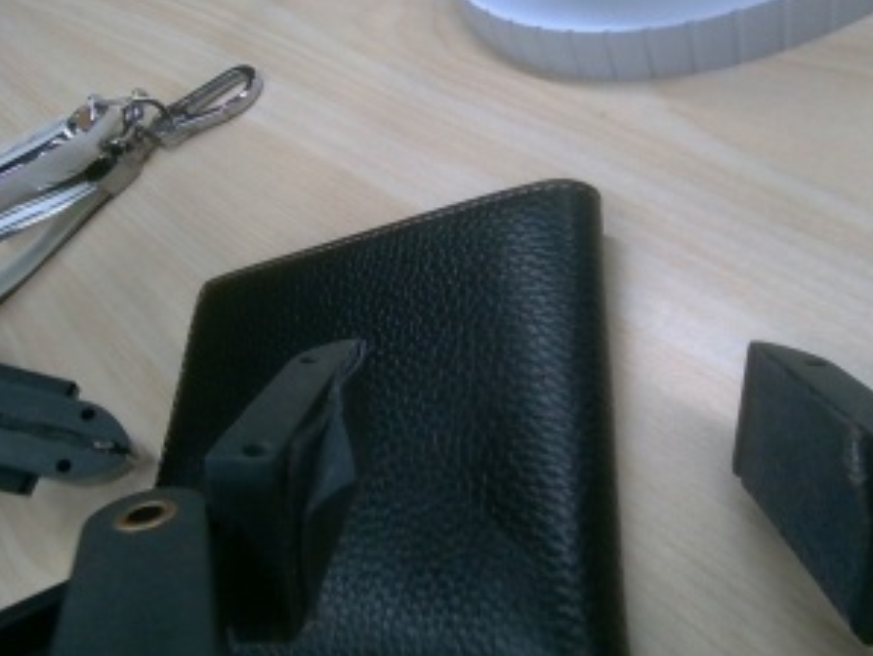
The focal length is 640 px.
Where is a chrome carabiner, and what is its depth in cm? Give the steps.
Location: (191, 115)
Edge pixels: (146, 127), (262, 85)
Size in the image = sqrt((262 - 146)^2 + (127 - 85)^2) = 123 px
Real size: about 4.7 cm
Distance = focal length * real size / size in the image = 640 * 4.7 / 123 = 24.5 cm
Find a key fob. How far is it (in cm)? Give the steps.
Location: (45, 159)
Edge pixels: (33, 134), (60, 182)
Size in the image = sqrt((60 - 33)^2 + (182 - 134)^2) = 55 px
Real size: about 1.9 cm
Distance = focal length * real size / size in the image = 640 * 1.9 / 55 = 22.1 cm
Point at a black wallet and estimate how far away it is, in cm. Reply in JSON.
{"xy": [470, 598], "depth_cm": 11.1}
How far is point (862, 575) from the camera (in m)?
0.07
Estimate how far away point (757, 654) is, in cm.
10.5
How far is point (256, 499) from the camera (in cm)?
6.5
